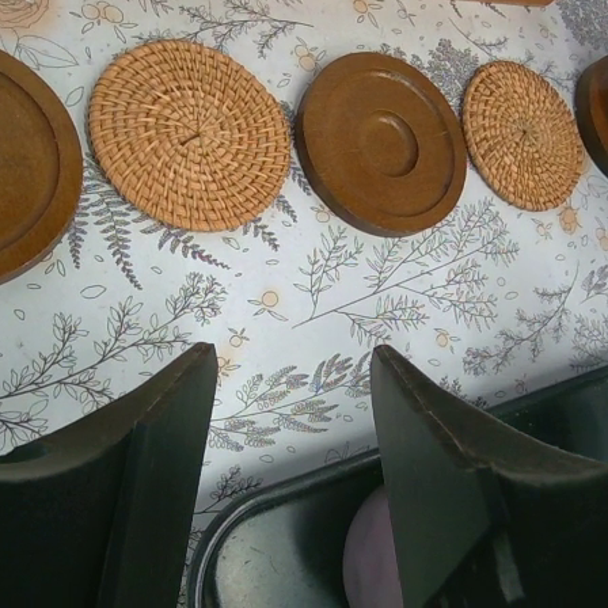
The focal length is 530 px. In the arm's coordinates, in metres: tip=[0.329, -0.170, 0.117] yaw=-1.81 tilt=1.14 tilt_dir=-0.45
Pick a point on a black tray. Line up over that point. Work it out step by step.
Black tray: pixel (269, 553)
Spot straight below the gripper: (198, 376)
Gap right in the image ≈ 0.036 m
Gap up in the image ≈ -0.080 m
Image right, in the arm's axes = (cos(yaw), sin(yaw)) = (cos(-1.81), sin(-1.81)) = (-0.237, -0.972)
Image up, in the arm's axes = (-sin(yaw), cos(yaw)) = (0.972, -0.237)
Move = gap right × image right + gap up × image up = 0.036 × (-0.237, -0.972) + (-0.080) × (0.972, -0.237) = (-0.086, -0.016) m
Goal = tip + move = (0.329, -0.170) + (-0.086, -0.016) = (0.243, -0.186) m
Distance to move = √((-0.086)² + (-0.016)²) = 0.087 m
Lined up before moving (within 0.02 m)? 0.087 ≥ 0.02, so no
